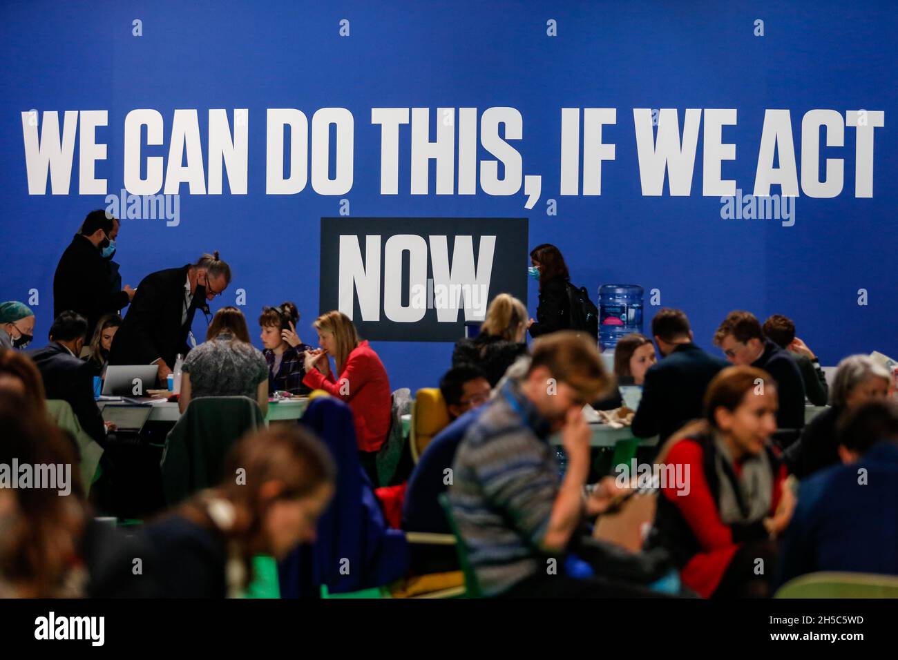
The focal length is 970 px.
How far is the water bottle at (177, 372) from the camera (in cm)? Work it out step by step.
Edge pixels: (179, 354), (174, 395)
Real span ≈ 24.8 cm
Span in the image = √((179 - 174)² + (395 - 354)²) = 41 px
Distance = focal length × real span / span in the image = 970 × 24.8 / 41 = 586.7 cm
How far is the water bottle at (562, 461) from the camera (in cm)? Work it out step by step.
Edge pixels: (557, 446), (562, 477)
Real span ≈ 16.3 cm
Span in the image = √((562 - 557)² + (477 - 446)²) = 31 px
Distance = focal length × real span / span in the image = 970 × 16.3 / 31 = 510.0 cm
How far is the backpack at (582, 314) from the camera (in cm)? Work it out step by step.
Edge pixels: (568, 282), (598, 340)
Real span ≈ 42.8 cm
Span in the image = √((598 - 568)² + (340 - 282)²) = 65 px
Distance = focal length × real span / span in the image = 970 × 42.8 / 65 = 638.7 cm
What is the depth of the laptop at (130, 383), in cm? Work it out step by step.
Edge pixels: (102, 382), (158, 380)
Real span ≈ 31.1 cm
Span in the image = √((158 - 102)² + (382 - 380)²) = 56 px
Distance = focal length × real span / span in the image = 970 × 31.1 / 56 = 538.7 cm
